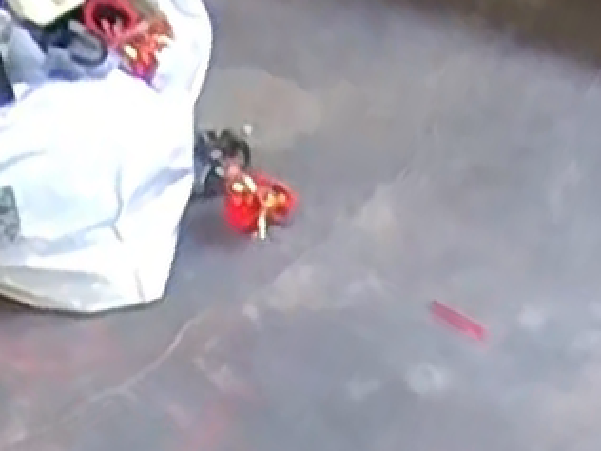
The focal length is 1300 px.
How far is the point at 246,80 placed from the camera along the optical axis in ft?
3.951

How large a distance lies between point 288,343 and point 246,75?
36.1 cm

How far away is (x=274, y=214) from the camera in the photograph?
1.024m

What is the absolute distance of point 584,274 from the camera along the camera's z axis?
99.5cm

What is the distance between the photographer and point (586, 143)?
1137mm

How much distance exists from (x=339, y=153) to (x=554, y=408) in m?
0.333

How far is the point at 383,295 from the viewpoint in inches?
38.06

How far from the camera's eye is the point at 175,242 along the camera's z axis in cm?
101.2

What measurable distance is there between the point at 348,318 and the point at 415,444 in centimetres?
13.7

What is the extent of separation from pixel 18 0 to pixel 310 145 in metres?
0.260

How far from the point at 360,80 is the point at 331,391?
0.410 metres

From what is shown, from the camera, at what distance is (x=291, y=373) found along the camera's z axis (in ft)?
2.965

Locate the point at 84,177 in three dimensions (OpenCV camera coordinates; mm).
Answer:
(-152, -33, 959)

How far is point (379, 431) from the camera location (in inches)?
33.42

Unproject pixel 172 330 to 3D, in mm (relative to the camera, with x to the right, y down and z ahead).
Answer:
(-90, 75, 944)

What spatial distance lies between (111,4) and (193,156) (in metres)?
0.138

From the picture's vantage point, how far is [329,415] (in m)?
0.870

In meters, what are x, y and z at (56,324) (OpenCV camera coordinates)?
(-0.172, 0.071, 0.952)
